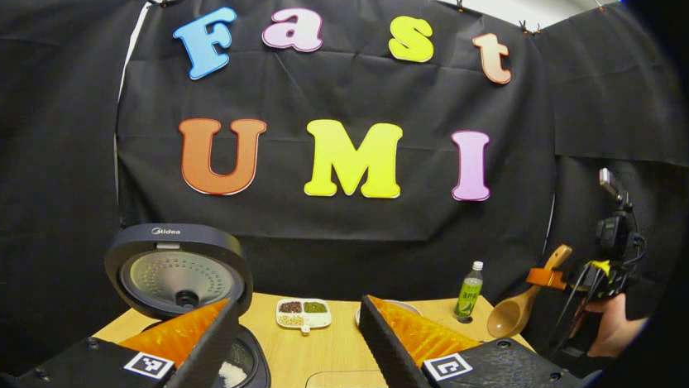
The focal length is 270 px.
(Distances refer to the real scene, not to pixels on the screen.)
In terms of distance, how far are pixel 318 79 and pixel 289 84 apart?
10.0 cm

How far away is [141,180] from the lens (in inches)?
29.24

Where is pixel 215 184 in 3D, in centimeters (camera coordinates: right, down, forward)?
(-43.1, -3.4, 80.9)

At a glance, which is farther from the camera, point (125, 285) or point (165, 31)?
point (165, 31)

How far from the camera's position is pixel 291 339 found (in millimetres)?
518

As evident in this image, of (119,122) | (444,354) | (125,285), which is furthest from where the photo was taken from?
(119,122)

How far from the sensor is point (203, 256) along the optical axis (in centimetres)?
29.6

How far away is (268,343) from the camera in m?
0.487

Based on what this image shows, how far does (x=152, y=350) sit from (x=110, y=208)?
3.209 feet

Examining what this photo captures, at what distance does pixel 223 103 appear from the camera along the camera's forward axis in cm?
79.0

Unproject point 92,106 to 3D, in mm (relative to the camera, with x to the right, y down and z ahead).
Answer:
(-846, -345, 538)

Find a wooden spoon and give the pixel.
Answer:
[517, 311]

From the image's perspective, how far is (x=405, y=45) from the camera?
816 mm

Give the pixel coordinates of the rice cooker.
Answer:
(241, 385)

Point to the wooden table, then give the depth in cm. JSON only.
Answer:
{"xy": [286, 351], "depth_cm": 47.2}

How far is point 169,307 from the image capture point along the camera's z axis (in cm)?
32.6

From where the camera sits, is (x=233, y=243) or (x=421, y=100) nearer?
(x=233, y=243)

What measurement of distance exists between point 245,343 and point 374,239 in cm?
61.1

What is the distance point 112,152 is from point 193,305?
78.1 centimetres

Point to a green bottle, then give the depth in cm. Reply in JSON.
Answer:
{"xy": [470, 290], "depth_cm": 61.5}

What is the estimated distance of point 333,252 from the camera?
2.856 feet
